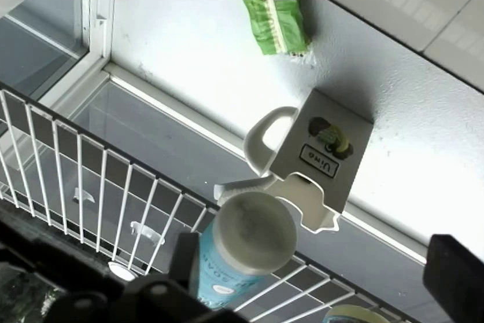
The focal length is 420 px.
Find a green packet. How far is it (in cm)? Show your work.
Location: (274, 14)
Endpoints: (251, 27), (302, 16)
Apparent span = √((302 - 251)² + (27 - 16)²) = 52 px
Real span ≈ 7.5 cm
Distance = focal length × real span / apparent span = 420 × 7.5 / 52 = 60.6 cm
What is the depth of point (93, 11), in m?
0.68
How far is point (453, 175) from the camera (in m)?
0.66
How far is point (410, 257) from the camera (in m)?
0.82
